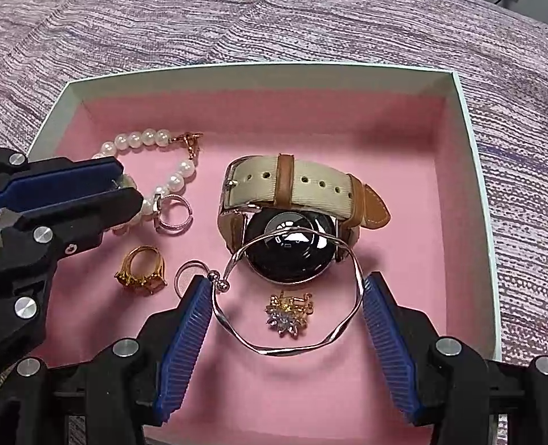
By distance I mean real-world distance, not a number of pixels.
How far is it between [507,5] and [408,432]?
1.288 m

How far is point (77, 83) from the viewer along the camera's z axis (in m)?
0.157

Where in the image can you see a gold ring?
[142,272]

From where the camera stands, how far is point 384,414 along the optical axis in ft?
0.389

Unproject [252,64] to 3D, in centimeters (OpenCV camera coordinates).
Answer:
(-1.0, -6.8, 14.0)

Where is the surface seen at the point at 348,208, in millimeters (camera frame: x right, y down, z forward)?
(23, -4, 108)

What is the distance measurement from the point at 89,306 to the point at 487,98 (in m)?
0.247

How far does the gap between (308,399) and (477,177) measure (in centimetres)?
10.4

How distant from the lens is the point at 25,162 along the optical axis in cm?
11.4

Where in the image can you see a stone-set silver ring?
[176,215]

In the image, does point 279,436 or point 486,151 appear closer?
point 279,436

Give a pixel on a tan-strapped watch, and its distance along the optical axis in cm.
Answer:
[290, 200], 10.2 cm

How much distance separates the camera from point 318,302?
142mm

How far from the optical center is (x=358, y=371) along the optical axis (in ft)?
0.422

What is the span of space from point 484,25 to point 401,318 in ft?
0.791

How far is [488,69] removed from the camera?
0.178m

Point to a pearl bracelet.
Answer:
[153,141]

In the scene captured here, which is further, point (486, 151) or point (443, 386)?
point (486, 151)

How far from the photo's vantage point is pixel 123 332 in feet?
0.488

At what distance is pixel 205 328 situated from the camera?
0.372 feet

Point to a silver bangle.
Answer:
(296, 348)

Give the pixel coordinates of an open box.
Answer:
[262, 72]

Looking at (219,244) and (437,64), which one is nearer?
(219,244)
